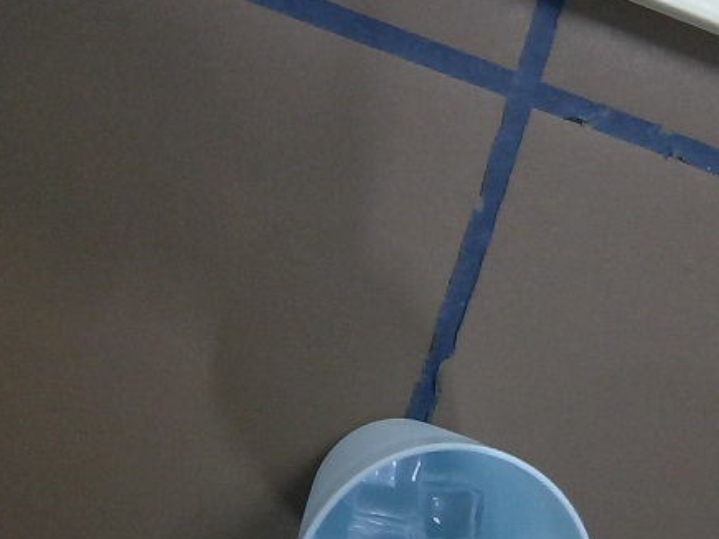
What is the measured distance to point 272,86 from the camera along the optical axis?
0.855 feet

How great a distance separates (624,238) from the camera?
0.274 meters

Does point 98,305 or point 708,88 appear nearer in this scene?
point 98,305

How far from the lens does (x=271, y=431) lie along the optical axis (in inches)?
10.30

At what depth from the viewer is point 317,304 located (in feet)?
0.863

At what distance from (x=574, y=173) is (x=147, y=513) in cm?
18.6

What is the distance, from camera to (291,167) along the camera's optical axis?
10.30 inches

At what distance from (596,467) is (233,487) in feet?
0.418

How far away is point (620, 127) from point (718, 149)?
3.9cm

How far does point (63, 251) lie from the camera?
25.5cm

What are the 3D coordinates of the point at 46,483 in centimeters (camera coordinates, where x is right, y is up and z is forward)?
(-10.0, -6.9, 25.5)

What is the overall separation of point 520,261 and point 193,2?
0.142 metres

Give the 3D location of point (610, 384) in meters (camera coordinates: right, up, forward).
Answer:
(0.091, -0.042, 0.274)

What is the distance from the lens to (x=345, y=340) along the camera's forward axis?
0.866 ft

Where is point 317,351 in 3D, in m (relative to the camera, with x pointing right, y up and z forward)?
(-0.014, -0.028, 0.263)

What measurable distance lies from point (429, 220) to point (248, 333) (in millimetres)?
73

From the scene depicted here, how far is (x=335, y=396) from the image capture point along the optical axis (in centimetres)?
26.4

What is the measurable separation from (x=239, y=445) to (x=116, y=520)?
0.046m

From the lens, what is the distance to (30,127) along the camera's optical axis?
25.3cm

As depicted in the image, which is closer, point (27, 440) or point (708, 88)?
point (27, 440)
